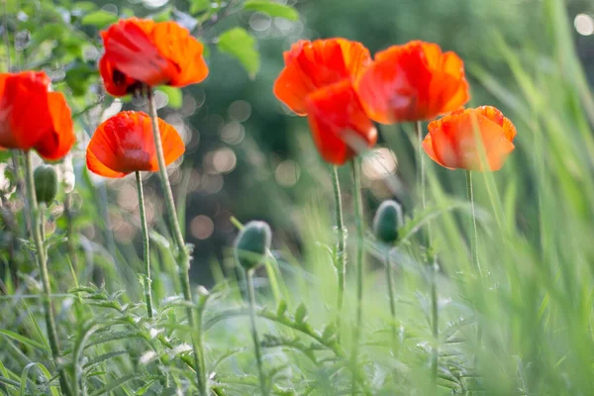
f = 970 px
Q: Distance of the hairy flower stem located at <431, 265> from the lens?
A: 71.7 centimeters.
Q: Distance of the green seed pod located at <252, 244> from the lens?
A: 70.6 centimeters.
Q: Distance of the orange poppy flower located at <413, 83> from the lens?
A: 73.0 centimeters.
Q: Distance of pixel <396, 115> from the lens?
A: 72.6 centimeters.
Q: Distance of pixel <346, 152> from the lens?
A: 71.2 centimeters.
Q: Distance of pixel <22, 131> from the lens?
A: 74.3 centimeters.
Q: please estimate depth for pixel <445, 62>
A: 74.1 centimeters.
